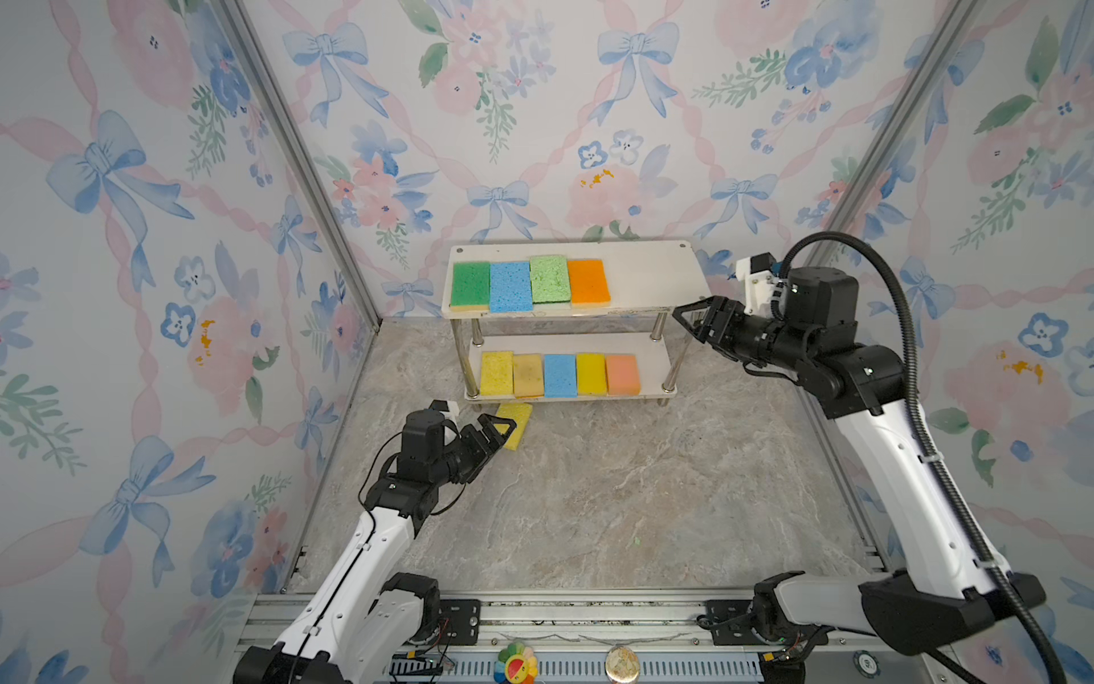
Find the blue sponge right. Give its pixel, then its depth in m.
(560, 370), 1.019 m
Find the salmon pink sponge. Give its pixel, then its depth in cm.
(623, 371), 101.2 cm
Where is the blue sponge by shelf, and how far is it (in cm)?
(511, 286), 78.2 cm
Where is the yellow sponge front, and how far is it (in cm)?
(591, 377), 100.1 cm
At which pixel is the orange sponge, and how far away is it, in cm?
(589, 286), 77.8 cm
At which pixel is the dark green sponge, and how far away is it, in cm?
(470, 286), 77.0 cm
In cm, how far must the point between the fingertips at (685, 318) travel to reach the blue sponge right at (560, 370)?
41.2
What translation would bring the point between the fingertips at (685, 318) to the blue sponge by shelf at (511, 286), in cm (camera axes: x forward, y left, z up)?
11.8, 28.4, 7.1
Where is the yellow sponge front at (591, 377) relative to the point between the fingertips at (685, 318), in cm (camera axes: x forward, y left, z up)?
33.8, 11.7, -10.3
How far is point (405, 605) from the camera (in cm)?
62.0
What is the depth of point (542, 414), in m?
1.037
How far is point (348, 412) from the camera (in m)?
1.083
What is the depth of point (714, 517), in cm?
88.0
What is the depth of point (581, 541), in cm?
84.8
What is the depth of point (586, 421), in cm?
102.0
